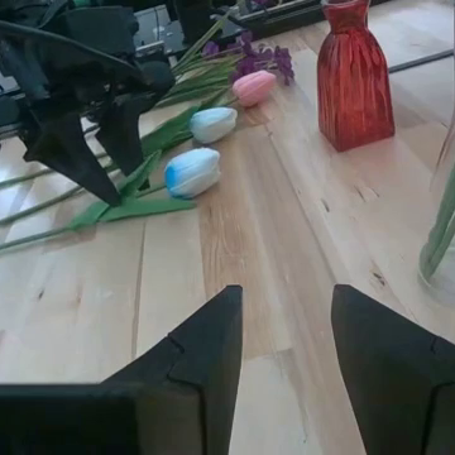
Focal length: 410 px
1. To bring the red vase and the gripper together by moving only the gripper, which way should it go in the camera view: right or left?
right
2. Would a small move of the gripper to the camera's right take it farther from the red vase?
no
